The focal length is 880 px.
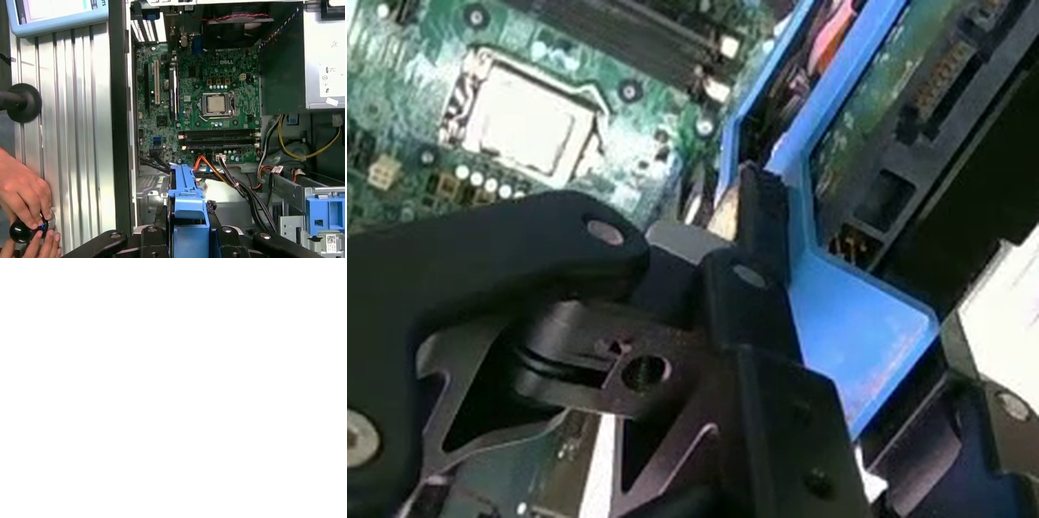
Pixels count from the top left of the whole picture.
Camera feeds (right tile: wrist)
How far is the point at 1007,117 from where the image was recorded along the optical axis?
0.122 metres

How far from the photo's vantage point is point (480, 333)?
9.4cm

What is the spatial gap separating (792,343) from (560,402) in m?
0.029

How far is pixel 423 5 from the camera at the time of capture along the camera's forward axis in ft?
1.345

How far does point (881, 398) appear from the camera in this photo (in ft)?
0.423

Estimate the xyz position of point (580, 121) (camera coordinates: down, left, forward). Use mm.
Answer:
(-64, 52, 425)

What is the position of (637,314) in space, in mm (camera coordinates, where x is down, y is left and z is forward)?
(7, 7, 109)

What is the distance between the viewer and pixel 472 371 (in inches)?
3.79

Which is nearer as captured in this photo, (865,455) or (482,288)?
(482,288)

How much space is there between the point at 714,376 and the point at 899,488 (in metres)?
0.049

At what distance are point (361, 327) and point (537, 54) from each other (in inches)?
13.87

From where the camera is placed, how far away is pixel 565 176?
0.438m

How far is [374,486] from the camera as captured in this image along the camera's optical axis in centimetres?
6.6

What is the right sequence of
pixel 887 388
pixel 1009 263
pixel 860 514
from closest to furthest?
pixel 860 514
pixel 887 388
pixel 1009 263

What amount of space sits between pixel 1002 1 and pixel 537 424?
0.083 meters

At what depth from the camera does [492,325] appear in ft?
0.309

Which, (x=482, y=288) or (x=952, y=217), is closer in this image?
(x=482, y=288)
